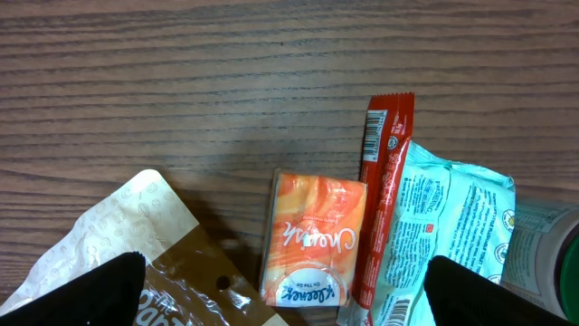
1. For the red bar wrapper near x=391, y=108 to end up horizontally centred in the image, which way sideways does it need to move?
left
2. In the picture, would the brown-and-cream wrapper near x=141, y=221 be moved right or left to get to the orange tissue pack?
right
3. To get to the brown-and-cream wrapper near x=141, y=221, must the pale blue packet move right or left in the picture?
left
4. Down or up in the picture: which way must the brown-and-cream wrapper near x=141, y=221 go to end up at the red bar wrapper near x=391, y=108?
up
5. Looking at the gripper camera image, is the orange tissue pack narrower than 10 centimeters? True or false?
true
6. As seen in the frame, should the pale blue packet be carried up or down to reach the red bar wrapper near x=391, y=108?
up
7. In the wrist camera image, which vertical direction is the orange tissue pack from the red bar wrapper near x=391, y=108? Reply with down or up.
down
